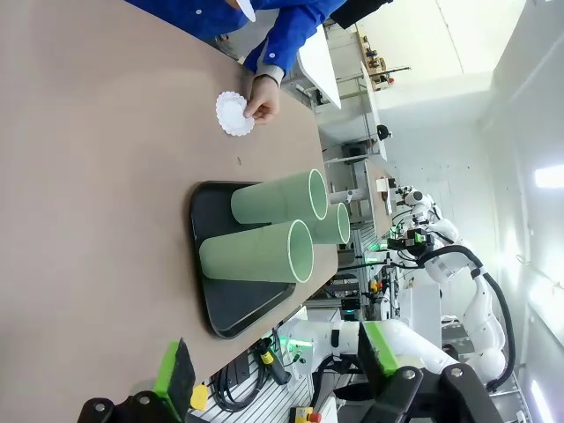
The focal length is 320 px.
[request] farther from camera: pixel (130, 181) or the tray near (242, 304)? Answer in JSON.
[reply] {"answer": "tray near (242, 304)"}
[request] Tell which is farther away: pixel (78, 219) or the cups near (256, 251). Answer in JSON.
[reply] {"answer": "cups near (256, 251)"}
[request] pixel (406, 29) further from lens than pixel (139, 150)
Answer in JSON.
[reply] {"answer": true}
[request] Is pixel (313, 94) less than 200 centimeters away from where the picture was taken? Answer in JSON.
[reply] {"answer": false}
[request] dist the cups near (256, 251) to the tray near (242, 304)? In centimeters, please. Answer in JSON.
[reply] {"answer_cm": 19}
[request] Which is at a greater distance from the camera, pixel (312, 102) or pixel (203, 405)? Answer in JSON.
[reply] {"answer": "pixel (312, 102)"}
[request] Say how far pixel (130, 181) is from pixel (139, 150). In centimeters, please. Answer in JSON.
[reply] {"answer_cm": 5}
